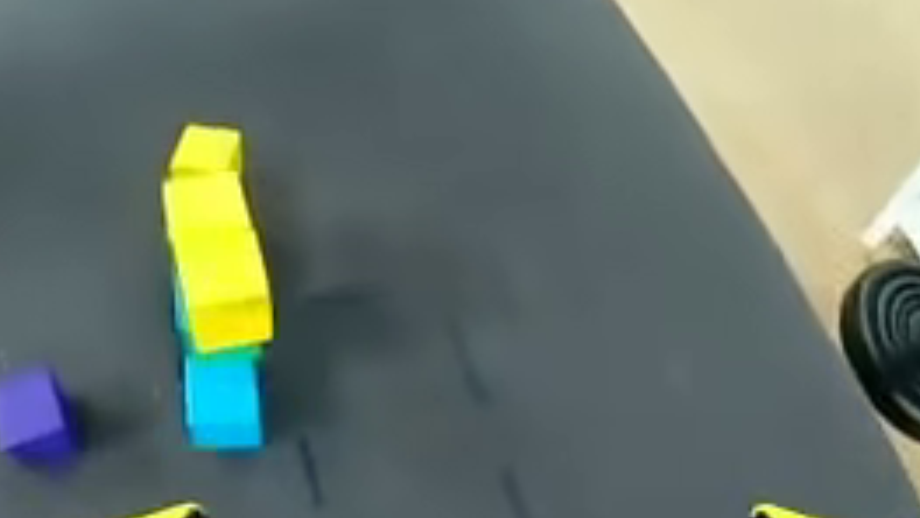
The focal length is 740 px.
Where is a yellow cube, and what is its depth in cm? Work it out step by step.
Location: (222, 264)
Edge pixels: (214, 231), (235, 348)
Apparent size = √((235 − 214)² + (348 − 231)²) = 119 px
True size ≈ 4.3 cm
Distance = focal length × true size / apparent size = 740 × 4.3 / 119 = 26.7 cm
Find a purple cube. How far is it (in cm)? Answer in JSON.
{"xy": [29, 407], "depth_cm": 25.2}
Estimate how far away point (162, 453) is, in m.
0.286
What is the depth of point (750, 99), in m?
1.851
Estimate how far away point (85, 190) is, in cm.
35.6
